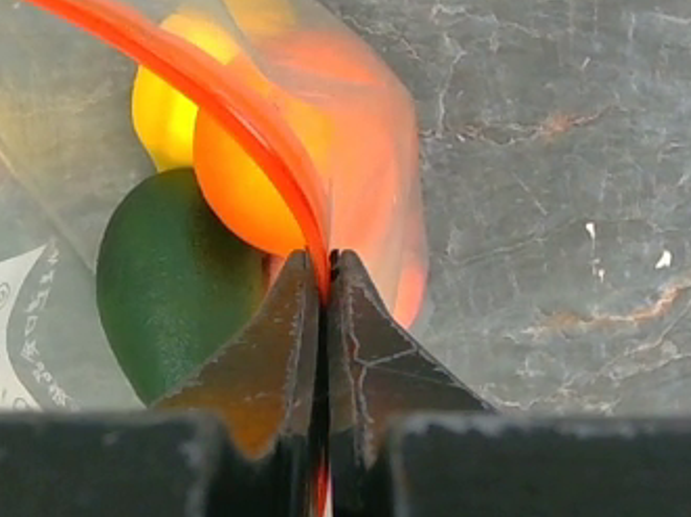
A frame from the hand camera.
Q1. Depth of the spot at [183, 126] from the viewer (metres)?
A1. 0.307 m

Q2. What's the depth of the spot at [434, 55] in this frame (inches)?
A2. 15.4 in

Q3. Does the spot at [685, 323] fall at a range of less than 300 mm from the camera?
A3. No

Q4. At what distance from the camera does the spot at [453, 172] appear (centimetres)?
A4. 40.2 cm

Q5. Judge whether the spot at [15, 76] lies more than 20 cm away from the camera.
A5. Yes

